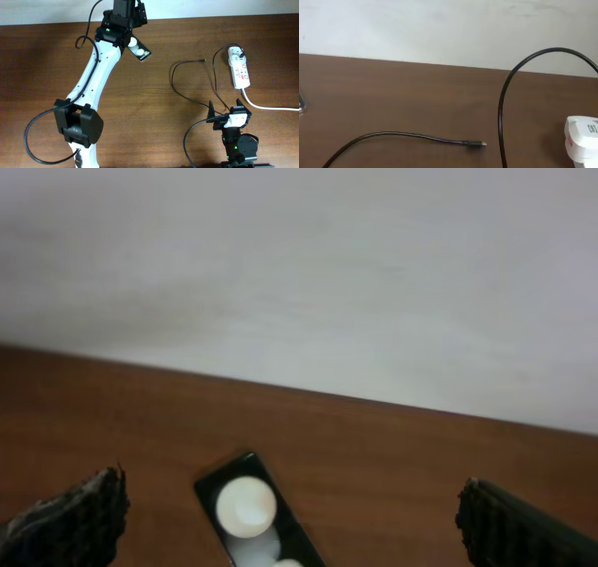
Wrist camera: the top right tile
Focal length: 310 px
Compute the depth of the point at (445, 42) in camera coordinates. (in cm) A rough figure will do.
61 cm

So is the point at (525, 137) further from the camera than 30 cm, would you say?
yes

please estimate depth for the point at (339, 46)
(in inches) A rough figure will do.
25 in

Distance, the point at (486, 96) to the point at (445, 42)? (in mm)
154 mm

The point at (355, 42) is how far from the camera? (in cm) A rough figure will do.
64 cm

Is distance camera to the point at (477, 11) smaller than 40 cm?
no

